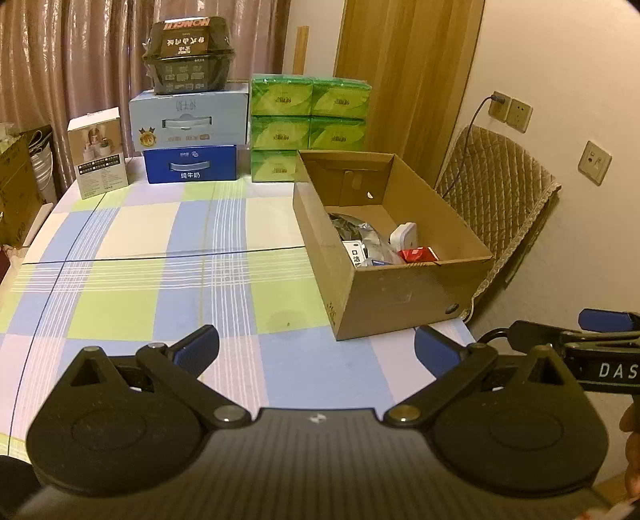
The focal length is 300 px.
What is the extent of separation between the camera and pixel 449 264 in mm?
340

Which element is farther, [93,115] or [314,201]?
[93,115]

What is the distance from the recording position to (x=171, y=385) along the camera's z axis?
68 millimetres

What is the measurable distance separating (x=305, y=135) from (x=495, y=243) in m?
0.622

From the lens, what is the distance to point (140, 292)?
404 mm

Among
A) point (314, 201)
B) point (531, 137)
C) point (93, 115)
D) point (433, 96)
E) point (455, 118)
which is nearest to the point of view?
point (314, 201)

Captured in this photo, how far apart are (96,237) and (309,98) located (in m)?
0.535

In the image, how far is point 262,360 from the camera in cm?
35.5

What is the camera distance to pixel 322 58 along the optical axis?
0.830m

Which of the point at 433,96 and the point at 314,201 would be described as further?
the point at 433,96

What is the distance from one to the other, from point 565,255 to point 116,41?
209.8 centimetres

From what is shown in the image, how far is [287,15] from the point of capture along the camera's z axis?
3.864 ft

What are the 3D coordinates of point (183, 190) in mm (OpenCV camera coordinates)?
(-311, -151, 633)

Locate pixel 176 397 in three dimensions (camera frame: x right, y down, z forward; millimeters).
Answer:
(-37, 37, 65)

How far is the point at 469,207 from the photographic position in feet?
2.905

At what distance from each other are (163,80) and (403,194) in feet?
1.893

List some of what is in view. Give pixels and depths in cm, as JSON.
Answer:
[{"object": "white charger", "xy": [404, 237], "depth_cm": 49.1}, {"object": "silver foil pouch", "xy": [360, 234], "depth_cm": 46.9}, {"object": "open cardboard box", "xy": [400, 291], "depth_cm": 34.9}, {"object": "pale blue case", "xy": [187, 119], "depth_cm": 56.6}, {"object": "black basket", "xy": [187, 60], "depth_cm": 47.8}, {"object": "small white box", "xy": [98, 152], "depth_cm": 52.1}]

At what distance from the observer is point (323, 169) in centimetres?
58.3
